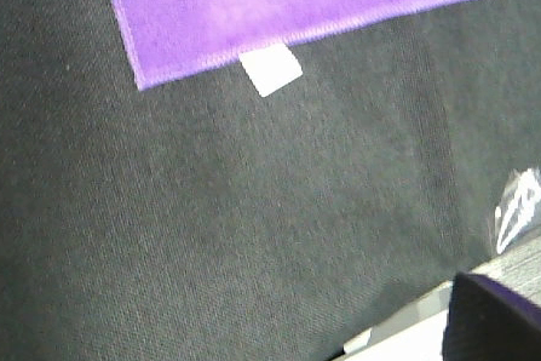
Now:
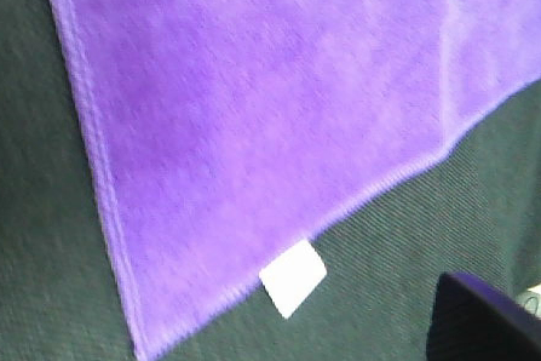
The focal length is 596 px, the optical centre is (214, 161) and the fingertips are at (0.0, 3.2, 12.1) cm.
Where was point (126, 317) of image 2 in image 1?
[128, 55]
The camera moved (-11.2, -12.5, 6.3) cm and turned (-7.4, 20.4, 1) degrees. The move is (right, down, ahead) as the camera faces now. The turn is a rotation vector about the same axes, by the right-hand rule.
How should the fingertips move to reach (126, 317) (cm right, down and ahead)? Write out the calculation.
Same point in image 1: (128, 55)
Lens distortion: small
With the camera's turn undone = (128, 55) rotated by (7.4, -20.4, -1) degrees = (-122, -43)
Disparity in y = -43 - 317 = -360 px
Pixels from centre = -43 - 161 = -204 px
Depth = (focal length * move down - pixels from centre * move ahead) / disparity = (596 * (-12.5) - (-204) * 6.3) / (-360) = (-7450 - (-1285.2)) / (-360) = -6164.8 / (-360) = 17.1 cm
Right of the camera = (x - centre x) * depth / focal length = (126 - 214) * 17.1 / 596 = -2.5 cm
Down from the camera = (y - centre y) * depth / focal length = (317 - 161) * 17.1 / 596 = 4.5 cm
From the fingertips = (right, down, depth) - fingertips = (-2.5, 4.5, 17.1) - (0.0, 3.2, 12.1) = (-2.5, 1.3, 5.0) cm
Between the fingers? no
